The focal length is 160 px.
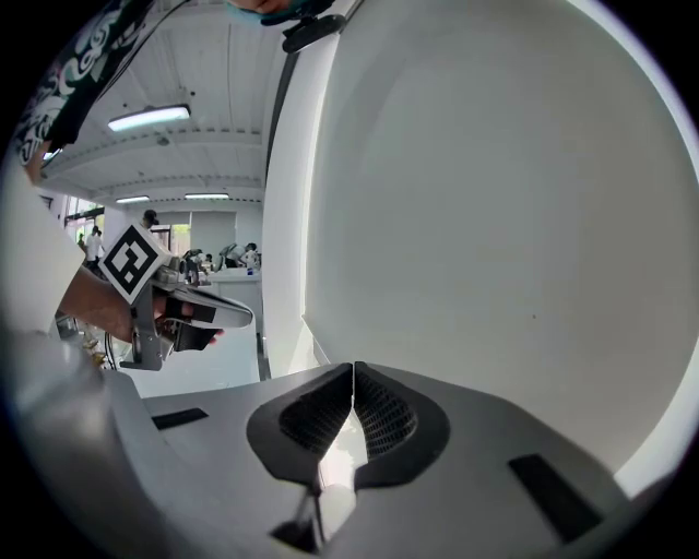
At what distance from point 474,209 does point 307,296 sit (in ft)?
2.200

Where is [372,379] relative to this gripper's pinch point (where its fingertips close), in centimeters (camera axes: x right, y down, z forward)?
(1.8, -0.1, -2.8)

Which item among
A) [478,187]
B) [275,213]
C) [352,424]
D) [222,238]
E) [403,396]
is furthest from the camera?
[222,238]

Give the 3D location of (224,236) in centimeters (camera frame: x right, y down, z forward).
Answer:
(-381.5, -131.5, 416.6)

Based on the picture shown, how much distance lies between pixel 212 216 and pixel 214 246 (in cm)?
89.9

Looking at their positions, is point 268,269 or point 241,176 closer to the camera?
point 268,269

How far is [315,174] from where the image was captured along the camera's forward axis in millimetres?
587

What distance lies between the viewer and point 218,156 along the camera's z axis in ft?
6.693

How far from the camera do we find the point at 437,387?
6.3 cm

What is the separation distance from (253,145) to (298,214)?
2373 mm

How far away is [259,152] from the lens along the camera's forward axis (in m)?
2.161

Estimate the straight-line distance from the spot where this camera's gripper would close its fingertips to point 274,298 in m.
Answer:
0.641

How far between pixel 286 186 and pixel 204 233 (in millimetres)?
5394

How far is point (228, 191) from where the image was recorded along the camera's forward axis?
318.5 cm

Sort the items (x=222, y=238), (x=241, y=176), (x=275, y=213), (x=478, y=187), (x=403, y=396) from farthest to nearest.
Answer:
(x=222, y=238), (x=241, y=176), (x=275, y=213), (x=478, y=187), (x=403, y=396)

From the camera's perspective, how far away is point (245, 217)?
4.250 metres

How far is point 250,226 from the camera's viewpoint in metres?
4.357

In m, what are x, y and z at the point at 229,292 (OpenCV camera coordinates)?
(-1.140, 0.113, 1.345)

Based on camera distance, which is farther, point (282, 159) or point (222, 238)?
point (222, 238)

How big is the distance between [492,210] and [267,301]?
740 mm

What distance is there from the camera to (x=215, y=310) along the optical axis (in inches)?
6.14

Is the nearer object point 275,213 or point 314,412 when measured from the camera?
point 314,412

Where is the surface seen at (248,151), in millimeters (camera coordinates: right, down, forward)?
(-1729, -2166, 2086)

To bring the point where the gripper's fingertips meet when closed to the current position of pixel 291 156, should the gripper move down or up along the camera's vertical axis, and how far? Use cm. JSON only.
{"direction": "up", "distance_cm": 58.1}

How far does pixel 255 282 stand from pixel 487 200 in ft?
5.532

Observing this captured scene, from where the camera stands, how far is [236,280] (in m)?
1.336

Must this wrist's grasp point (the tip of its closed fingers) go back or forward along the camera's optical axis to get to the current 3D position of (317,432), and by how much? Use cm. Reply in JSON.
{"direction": "back", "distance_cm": 4.0}
